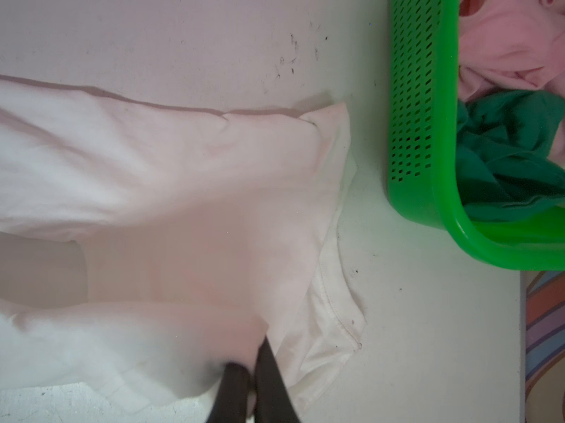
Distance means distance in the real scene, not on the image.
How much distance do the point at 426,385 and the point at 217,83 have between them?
37.4 cm

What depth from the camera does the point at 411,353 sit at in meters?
0.28

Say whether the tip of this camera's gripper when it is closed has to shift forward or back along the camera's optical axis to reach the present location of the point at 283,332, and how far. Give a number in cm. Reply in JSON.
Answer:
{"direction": "forward", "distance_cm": 14.4}

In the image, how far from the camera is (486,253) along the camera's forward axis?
0.19 meters

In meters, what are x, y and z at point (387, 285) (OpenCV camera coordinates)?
(0.110, 0.075, 0.277)

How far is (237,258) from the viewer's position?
0.23 meters

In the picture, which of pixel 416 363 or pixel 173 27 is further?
pixel 416 363

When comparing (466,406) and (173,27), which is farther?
(466,406)

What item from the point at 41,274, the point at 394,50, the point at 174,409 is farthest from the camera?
the point at 394,50

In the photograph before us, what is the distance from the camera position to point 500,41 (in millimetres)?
222

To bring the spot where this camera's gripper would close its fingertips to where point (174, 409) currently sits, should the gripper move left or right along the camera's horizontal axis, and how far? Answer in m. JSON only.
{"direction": "left", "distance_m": 0.083}

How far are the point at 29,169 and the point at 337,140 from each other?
0.27 metres

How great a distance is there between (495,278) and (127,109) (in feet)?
1.44

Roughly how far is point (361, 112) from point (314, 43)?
8.8 cm

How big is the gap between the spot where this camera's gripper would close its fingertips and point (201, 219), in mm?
145

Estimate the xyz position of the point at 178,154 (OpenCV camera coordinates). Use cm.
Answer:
(-10.0, -5.0, 21.2)

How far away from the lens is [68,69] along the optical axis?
0.19 meters

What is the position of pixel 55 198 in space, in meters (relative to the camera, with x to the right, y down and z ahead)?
(-0.197, -0.010, 0.178)

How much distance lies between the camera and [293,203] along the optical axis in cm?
24.5

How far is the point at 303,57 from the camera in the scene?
0.26 m

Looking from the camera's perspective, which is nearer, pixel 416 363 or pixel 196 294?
pixel 196 294

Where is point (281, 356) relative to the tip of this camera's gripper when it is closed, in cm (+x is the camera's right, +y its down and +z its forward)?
(1.3, 8.4, 14.3)

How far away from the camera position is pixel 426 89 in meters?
0.22

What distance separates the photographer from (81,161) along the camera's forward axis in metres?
0.18

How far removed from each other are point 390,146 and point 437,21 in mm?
98

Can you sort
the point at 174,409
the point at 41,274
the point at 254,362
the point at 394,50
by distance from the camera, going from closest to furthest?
the point at 254,362, the point at 41,274, the point at 174,409, the point at 394,50

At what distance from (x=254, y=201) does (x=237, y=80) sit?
11.6 cm
